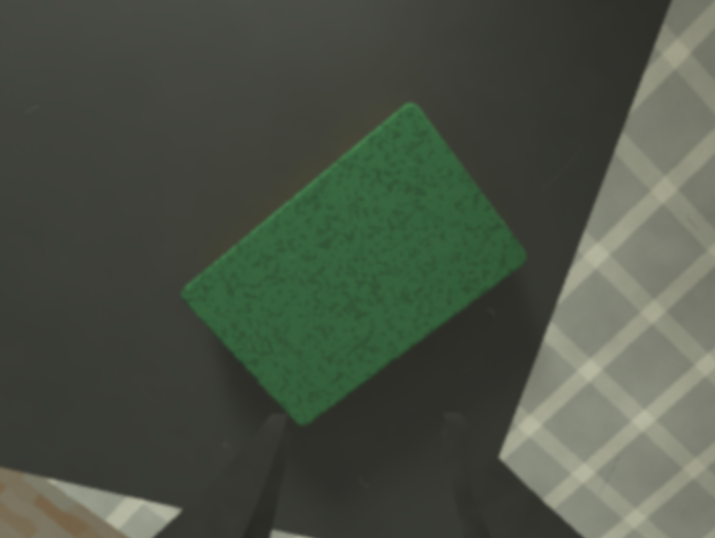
Is the spot at (507, 355) or is the sponge @ (355, 267) the farther one from the camera?
(A) the spot at (507, 355)
(B) the sponge @ (355, 267)
Answer: (A) the spot at (507, 355)
please estimate depth for the spot at (42, 412)
(A) 12.3 cm
(B) 3.2 cm
(C) 24.2 cm
(D) 6.3 cm
Answer: (C) 24.2 cm
Figure out whether the spot at (672, 442) or the spot at (438, 156) is nearer the camera.
(A) the spot at (438, 156)
(B) the spot at (672, 442)
Answer: (A) the spot at (438, 156)
What's the z-distance of the spot at (696, 69) from the camera?
(A) 31.1 cm
(B) 20.9 cm
(C) 14.1 cm
(D) 9.5 cm
Answer: (B) 20.9 cm
From the camera, how far is the spot at (337, 306)?
(A) 31.6 cm
(B) 20.2 cm
Answer: (B) 20.2 cm
Could you tell me how far apart the sponge @ (355, 267) and the spot at (696, 69) really are?
(A) 6.9 cm
(B) 73.3 cm
(C) 33.4 cm
(D) 15.2 cm
Answer: (D) 15.2 cm
How far does the spot at (645, 255) lie from the point of view of this shot?
(A) 22.5 cm
(B) 34.8 cm
(C) 53.8 cm
Answer: (A) 22.5 cm
